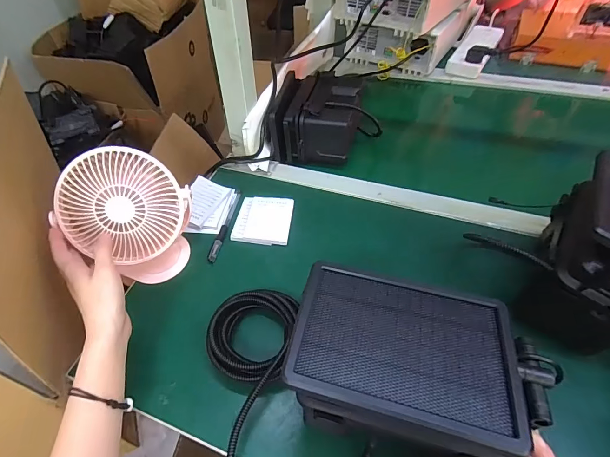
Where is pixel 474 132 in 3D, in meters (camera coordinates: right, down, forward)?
(0.714, -0.413, 1.579)

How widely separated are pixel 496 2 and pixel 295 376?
134.9 cm

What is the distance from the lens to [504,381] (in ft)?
0.875

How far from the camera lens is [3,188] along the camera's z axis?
1.136ft

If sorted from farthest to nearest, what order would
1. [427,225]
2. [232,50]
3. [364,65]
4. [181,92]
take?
[181,92] → [364,65] → [427,225] → [232,50]

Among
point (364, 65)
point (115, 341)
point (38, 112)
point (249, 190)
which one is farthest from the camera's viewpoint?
point (38, 112)

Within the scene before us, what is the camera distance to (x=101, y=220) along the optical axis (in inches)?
16.31

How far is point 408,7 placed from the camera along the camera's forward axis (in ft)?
2.387

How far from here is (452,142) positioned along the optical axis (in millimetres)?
1675

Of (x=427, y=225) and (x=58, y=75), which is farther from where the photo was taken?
(x=58, y=75)

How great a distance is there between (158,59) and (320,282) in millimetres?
1366

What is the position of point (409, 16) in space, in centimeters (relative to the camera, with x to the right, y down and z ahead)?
(20.8, -43.1, 73.4)

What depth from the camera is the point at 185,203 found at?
0.450 meters

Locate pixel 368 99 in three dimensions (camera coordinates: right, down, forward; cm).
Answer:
(15.9, -33.3, 92.5)

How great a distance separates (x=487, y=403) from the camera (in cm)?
25.6

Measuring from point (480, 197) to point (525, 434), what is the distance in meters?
1.563

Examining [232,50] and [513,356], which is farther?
[232,50]

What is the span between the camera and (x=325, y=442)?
0.359 meters

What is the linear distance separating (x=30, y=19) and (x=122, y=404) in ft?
5.494

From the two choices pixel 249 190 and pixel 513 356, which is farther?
pixel 249 190

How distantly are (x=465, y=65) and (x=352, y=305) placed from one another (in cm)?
73.5

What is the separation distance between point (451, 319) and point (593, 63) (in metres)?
0.854

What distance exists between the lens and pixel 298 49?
0.686m
